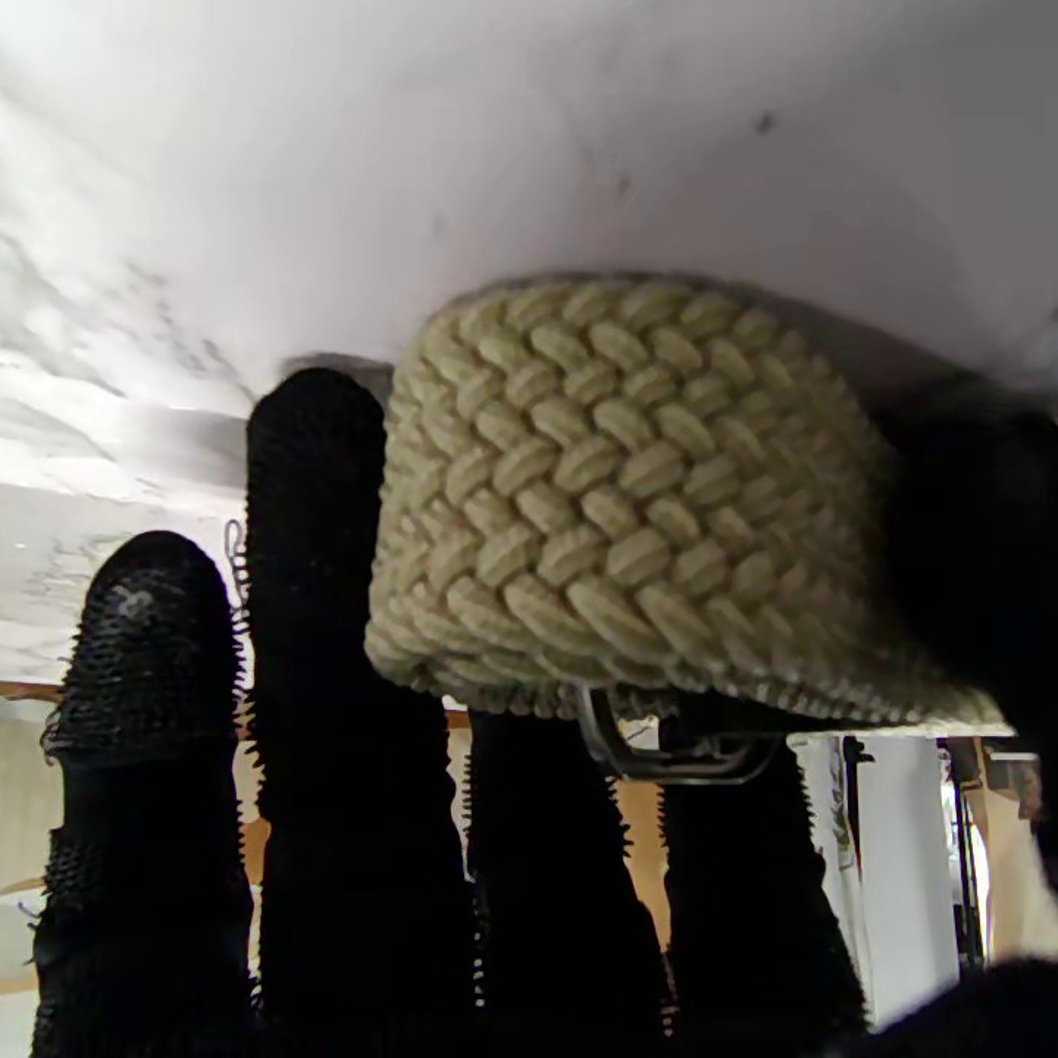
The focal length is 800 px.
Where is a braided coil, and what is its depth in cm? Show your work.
Pixel: (641, 460)
Endpoints: (682, 689), (698, 290)
Size in pixels = sqrt((698 - 682)**2 + (689 - 290)**2) = 399 px
Real size ~ 3.3 cm
Depth = focal length * real size / size in pixels = 800 * 3.3 / 399 = 6.6 cm
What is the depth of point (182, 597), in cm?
9.6
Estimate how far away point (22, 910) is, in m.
0.51
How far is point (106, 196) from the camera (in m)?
0.06
